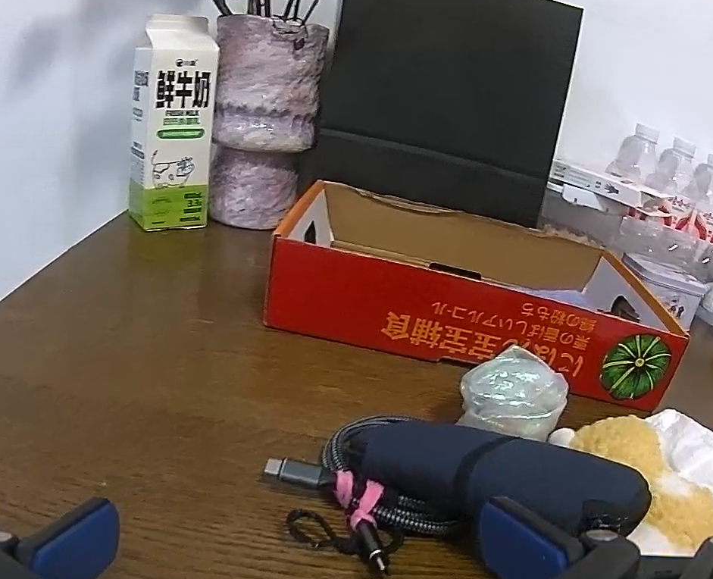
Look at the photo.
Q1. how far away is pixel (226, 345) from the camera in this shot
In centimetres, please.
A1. About 38.4 centimetres

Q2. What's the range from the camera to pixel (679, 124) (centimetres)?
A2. About 67.0 centimetres

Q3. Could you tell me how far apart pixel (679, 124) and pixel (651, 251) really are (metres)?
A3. About 0.186 metres

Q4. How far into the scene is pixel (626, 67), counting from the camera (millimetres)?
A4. About 650 millimetres

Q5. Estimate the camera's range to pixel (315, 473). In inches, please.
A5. About 10.5 inches

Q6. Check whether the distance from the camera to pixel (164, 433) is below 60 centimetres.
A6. Yes

